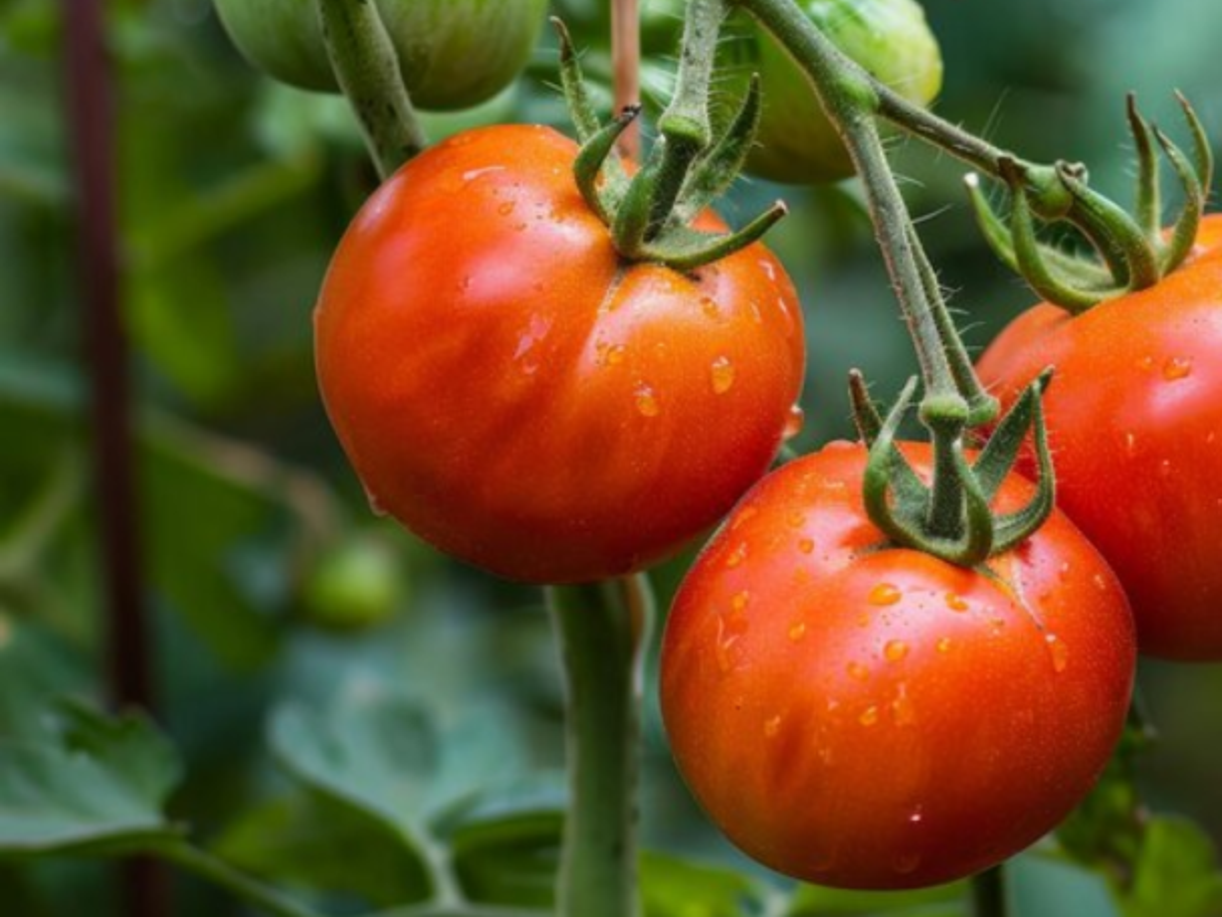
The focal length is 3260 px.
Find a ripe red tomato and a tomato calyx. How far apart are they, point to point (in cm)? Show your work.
Ripe red tomato: at (545, 369), depth ≈ 48.2 cm
Tomato calyx: at (662, 177), depth ≈ 48.4 cm
Gap across the image ≈ 3.3 cm
Depth gap = 48.4 − 48.2 = 0.2 cm
Total distance = √(gap across the image² + depth gap²) = √(3.3² + 0.2²) = 3.3 cm
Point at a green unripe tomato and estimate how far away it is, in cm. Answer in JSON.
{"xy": [867, 43], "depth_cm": 55.9}
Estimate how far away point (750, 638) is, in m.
0.48
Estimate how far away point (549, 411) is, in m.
0.48
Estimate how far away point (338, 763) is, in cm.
69.4
